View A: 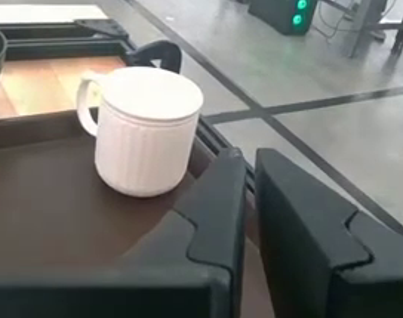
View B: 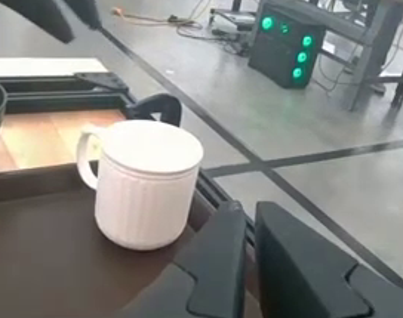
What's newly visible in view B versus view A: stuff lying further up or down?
Up.
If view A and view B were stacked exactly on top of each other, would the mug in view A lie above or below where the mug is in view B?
Above.
